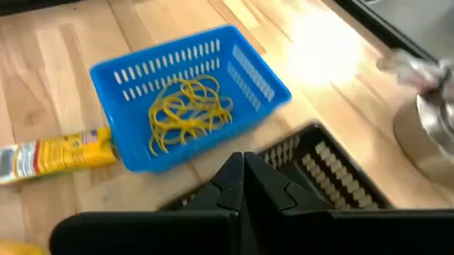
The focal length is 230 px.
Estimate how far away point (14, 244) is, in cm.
17.0
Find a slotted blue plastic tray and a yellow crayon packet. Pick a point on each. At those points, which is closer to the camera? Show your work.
Slotted blue plastic tray: at (215, 52), depth ≈ 26.5 cm
Yellow crayon packet: at (43, 156), depth ≈ 19.8 cm
Comparison: 19.8 < 26.5
Answer: yellow crayon packet
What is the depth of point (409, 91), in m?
0.307
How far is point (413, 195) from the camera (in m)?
0.235
